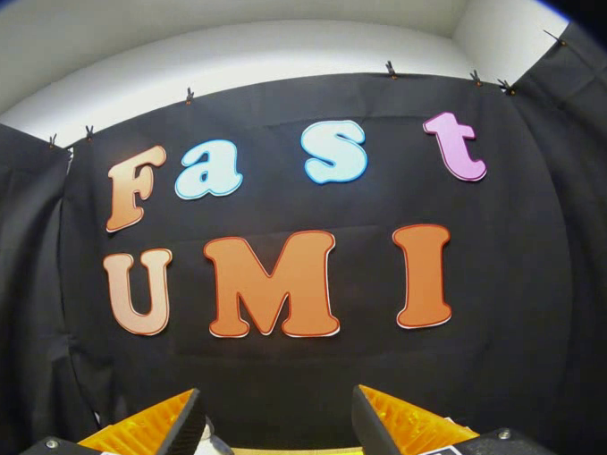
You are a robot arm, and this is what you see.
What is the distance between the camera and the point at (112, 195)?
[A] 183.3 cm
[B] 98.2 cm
B
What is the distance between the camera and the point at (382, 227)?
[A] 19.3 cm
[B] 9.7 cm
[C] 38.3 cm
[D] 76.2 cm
D
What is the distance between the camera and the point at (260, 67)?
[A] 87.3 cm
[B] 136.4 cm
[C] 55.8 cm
B
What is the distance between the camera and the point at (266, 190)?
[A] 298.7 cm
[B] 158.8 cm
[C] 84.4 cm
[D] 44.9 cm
C
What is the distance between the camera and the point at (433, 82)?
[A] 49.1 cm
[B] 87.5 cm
B
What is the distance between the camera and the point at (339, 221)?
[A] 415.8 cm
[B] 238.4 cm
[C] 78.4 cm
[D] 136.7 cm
C
